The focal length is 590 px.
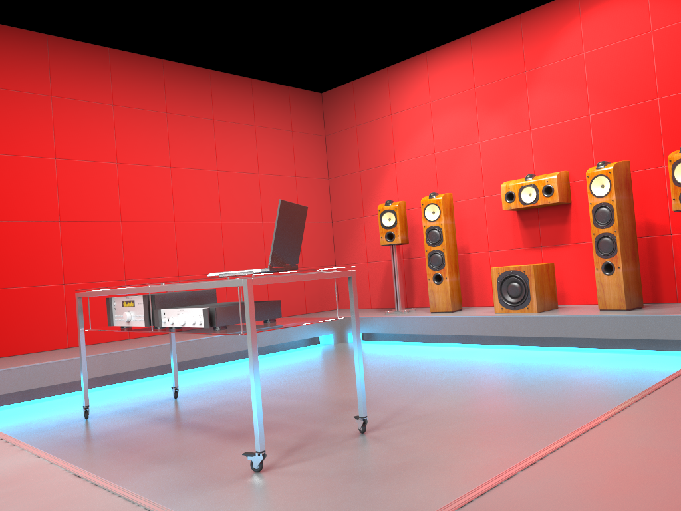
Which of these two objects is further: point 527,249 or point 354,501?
point 527,249

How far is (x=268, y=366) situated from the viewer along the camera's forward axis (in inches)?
176

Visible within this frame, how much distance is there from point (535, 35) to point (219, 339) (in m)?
3.62

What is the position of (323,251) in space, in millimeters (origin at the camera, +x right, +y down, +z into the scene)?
(-191, -41, 6645)

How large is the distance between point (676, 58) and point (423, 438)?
3532 mm

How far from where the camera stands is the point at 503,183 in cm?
500

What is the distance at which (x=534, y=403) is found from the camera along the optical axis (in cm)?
271

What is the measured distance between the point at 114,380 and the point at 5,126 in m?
2.08

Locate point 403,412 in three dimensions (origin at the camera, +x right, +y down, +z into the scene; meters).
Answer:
(0.29, 0.73, 2.74)

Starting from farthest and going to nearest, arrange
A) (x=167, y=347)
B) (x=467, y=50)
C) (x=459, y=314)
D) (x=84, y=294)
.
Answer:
(x=467, y=50) → (x=459, y=314) → (x=167, y=347) → (x=84, y=294)

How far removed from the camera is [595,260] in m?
4.17

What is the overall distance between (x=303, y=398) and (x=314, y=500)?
4.81 feet

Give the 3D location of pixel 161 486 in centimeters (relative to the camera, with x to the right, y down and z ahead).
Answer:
(-60, 78, 199)

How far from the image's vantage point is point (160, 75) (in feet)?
17.7

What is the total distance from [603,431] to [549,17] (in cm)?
436

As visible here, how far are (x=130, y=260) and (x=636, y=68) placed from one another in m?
4.31

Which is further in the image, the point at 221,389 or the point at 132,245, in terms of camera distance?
the point at 132,245

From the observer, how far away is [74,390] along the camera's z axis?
13.3 ft

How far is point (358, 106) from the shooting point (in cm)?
641

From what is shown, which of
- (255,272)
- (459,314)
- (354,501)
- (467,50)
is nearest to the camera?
(354,501)

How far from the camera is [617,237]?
13.2ft

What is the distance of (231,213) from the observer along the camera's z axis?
229 inches

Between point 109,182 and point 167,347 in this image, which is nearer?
point 167,347
